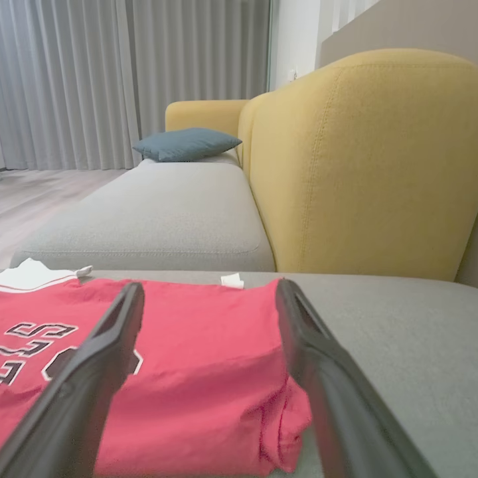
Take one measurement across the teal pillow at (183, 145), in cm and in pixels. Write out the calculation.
True span ≈ 54.0 cm
Edge pixels: (139, 152), (236, 137)
Span in pixels = √((236 − 139)² + (152 − 137)²) = 98 px
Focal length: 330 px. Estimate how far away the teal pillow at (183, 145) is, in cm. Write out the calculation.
Depth = focal length × true span / span in pixels = 330 × 54.0 / 98 = 181.8 cm
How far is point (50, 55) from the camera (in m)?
3.333
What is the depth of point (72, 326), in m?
0.326
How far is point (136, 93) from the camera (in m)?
3.451
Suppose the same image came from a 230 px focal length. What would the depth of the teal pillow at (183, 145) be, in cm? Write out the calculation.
Depth = focal length × true span / span in pixels = 230 × 54.0 / 98 = 126.7 cm
